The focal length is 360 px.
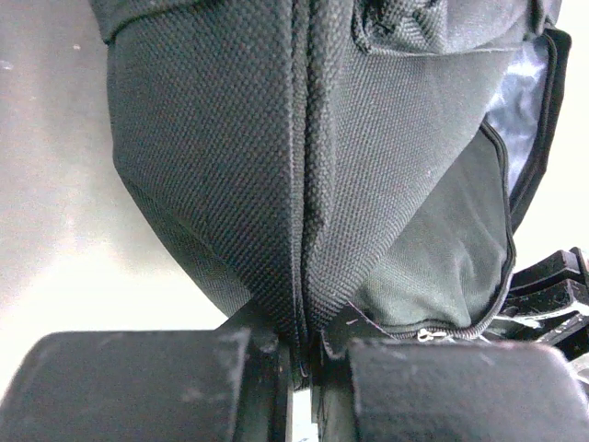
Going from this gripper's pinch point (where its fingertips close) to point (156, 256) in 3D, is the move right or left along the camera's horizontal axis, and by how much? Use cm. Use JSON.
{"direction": "left", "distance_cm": 6.8}

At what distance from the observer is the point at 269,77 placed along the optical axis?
7.7 cm

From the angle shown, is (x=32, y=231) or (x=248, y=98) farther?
(x=32, y=231)

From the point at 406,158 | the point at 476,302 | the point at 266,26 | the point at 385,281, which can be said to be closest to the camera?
the point at 266,26

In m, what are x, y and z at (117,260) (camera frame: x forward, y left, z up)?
(0.157, 0.080, -0.017)

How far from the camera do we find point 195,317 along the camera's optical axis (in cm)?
19.2

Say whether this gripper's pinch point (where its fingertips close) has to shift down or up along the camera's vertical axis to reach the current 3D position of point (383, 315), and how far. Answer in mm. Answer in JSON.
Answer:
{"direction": "down", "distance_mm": 26}

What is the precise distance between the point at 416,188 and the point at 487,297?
0.480 feet

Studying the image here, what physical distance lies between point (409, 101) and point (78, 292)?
15.0cm

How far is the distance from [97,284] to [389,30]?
0.492 feet

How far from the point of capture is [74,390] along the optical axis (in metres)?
0.03

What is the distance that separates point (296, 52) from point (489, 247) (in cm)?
21.3

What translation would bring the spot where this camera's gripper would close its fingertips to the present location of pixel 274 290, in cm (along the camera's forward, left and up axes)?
(-6.4, 0.7, 0.3)

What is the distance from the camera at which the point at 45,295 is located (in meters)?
0.14

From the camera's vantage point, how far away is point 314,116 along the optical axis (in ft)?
0.28

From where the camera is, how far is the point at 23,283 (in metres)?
0.14

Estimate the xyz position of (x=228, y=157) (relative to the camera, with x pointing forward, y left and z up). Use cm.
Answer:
(8.4, 1.7, 1.5)

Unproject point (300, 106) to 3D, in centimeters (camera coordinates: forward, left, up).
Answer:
(8.1, 0.0, 2.6)

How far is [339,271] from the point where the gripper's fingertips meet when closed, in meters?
0.06

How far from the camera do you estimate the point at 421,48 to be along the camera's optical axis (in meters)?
0.12

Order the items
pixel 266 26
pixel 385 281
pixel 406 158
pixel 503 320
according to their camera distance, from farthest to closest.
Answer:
pixel 503 320 > pixel 385 281 > pixel 406 158 > pixel 266 26

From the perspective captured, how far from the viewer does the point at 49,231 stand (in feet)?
0.45

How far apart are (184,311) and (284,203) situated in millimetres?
130

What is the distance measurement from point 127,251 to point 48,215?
1.36 inches

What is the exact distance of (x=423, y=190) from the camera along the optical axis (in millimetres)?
120

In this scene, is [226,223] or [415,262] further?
[415,262]
